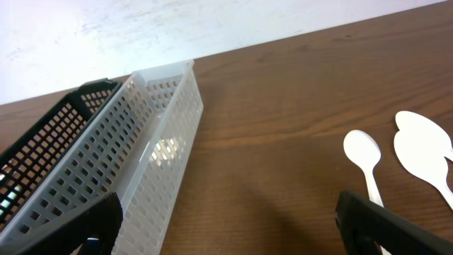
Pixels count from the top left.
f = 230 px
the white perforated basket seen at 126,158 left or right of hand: left
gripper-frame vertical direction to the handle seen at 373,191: down
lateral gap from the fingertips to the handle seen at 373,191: right by 150 mm
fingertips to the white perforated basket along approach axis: 227 mm
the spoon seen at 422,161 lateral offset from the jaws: right by 207 mm
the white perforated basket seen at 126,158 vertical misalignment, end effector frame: down by 119 mm
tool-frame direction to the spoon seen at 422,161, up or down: down
